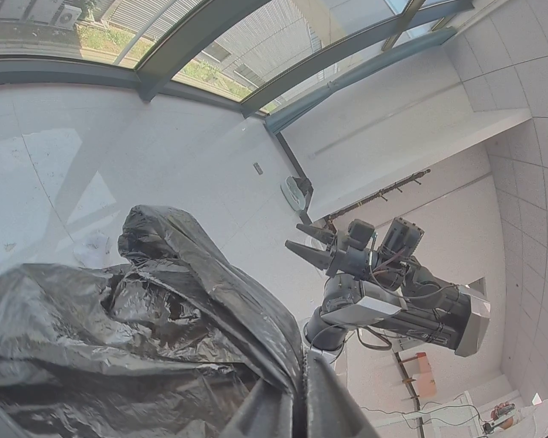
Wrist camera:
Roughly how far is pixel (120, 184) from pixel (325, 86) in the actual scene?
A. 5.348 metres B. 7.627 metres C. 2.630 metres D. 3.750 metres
C.
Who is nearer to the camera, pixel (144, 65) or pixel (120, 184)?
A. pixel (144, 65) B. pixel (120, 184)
B.
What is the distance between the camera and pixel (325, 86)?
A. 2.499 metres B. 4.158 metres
A.
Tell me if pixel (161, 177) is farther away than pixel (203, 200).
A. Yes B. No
B.
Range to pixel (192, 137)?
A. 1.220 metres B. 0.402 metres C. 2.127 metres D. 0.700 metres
A.
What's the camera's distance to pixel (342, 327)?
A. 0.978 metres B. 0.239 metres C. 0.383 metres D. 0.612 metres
C.
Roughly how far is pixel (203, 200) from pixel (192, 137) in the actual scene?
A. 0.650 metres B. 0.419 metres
B.
